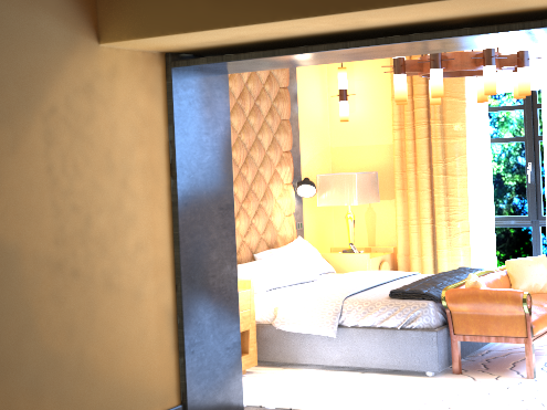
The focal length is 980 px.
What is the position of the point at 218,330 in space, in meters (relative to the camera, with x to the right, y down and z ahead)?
(-0.33, 0.75, 5.92)

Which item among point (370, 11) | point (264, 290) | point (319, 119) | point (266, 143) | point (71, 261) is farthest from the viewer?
point (319, 119)

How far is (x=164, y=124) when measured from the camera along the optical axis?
18.3 feet

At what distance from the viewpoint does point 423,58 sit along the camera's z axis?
23.0 ft

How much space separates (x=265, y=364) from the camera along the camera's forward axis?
7593mm

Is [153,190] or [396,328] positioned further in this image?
[396,328]

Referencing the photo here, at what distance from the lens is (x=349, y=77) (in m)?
9.70

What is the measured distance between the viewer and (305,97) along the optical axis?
9.45 m

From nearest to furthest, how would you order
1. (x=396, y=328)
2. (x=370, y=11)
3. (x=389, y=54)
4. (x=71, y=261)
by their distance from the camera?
(x=370, y=11) < (x=71, y=261) < (x=389, y=54) < (x=396, y=328)

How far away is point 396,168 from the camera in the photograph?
9.28m

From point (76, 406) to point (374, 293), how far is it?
9.63 ft

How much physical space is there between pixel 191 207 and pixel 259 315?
2015 mm

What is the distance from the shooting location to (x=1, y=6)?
455 cm

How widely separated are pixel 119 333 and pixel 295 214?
409 cm

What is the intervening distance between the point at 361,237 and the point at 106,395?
4.97 metres

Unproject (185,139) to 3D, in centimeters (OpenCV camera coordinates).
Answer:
(-51, -38, 567)

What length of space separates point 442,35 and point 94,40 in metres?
1.78

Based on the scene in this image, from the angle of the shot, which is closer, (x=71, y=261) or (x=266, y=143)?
(x=71, y=261)

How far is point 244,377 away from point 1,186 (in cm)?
312

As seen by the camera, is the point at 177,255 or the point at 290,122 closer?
the point at 177,255

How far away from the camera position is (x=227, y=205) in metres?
6.03

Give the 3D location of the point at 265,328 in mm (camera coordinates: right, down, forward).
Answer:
(-55, 932, 7446)

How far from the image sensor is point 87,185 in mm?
5025
